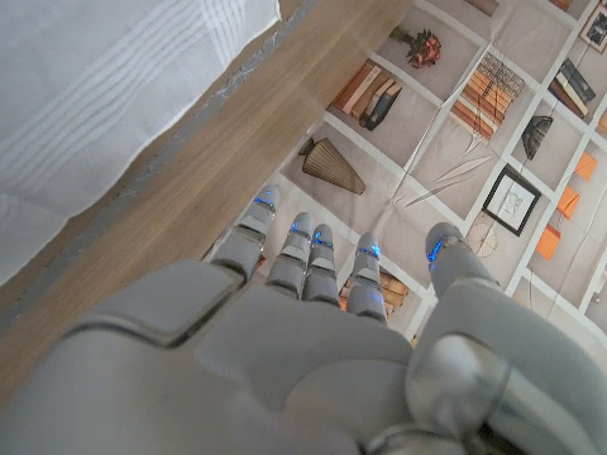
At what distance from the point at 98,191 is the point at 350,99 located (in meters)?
0.45

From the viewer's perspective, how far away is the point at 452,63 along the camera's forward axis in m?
0.55

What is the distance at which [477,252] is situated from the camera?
0.50 m

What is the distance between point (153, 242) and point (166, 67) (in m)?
0.17

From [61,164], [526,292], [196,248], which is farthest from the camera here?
[526,292]

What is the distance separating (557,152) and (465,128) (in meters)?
0.21

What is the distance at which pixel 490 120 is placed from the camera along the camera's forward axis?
1.776ft

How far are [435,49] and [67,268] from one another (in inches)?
26.04

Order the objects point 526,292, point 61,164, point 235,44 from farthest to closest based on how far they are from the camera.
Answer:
1. point 526,292
2. point 235,44
3. point 61,164

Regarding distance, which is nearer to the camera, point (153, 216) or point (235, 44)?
point (235, 44)

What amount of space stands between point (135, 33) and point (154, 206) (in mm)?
138

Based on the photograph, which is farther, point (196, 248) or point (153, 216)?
point (196, 248)

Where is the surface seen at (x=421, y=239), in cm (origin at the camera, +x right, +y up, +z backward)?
(22.0, -2.1, -49.6)

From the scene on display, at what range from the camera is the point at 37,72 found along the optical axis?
0.12 metres

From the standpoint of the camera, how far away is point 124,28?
13.3 cm

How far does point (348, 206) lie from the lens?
1.620 feet

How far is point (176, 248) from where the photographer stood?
34.1cm

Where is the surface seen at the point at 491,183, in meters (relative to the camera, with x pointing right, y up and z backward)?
(0.374, 0.080, -0.522)

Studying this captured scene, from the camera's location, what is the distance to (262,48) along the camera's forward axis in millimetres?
234

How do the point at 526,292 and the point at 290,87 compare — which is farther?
the point at 526,292

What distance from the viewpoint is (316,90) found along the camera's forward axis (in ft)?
1.35

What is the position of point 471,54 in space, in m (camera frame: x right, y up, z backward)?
(0.352, 0.334, -0.561)

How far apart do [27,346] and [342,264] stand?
37.0 cm
